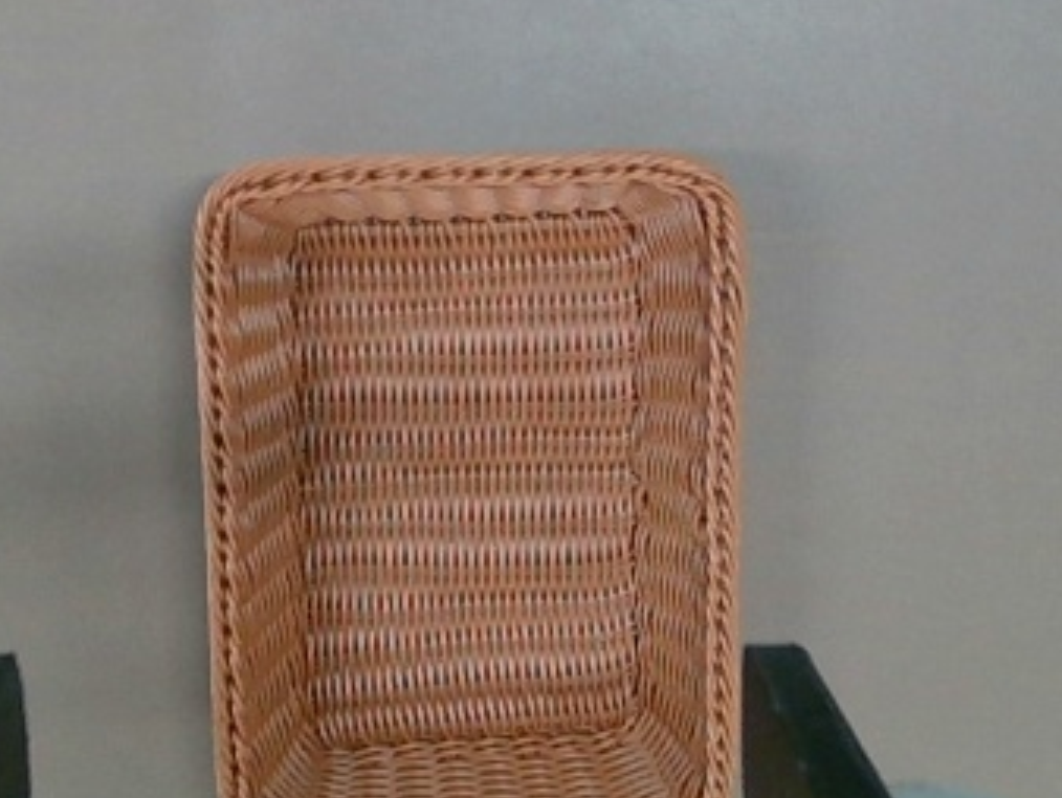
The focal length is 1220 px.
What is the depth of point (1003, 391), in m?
0.609
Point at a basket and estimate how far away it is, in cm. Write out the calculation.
Pixel: (469, 356)
Edges: (210, 519), (734, 507)
Size in the image = √((734 - 210)² + (519 - 507)²) = 524 px
Actual size ≈ 23.8 cm
Distance = focal length · actual size / size in the image = 1220 · 23.8 / 524 = 55.4 cm
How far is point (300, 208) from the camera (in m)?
0.567
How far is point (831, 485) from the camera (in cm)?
61.4
